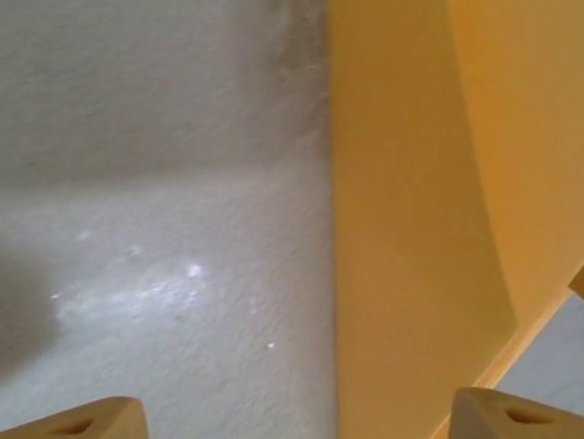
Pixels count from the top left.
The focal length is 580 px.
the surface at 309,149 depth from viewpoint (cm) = 13
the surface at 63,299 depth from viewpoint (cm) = 10
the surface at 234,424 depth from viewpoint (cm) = 14
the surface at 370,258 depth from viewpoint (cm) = 13
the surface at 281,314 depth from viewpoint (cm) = 14
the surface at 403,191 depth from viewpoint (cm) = 12
